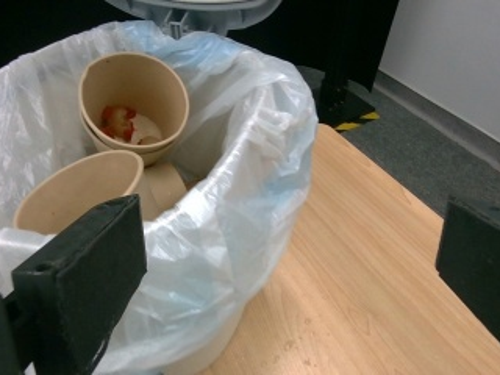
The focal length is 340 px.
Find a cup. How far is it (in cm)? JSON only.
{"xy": [102, 177], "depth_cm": 22.0}
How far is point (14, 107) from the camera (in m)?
0.234
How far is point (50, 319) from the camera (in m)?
0.059
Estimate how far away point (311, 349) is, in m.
0.336
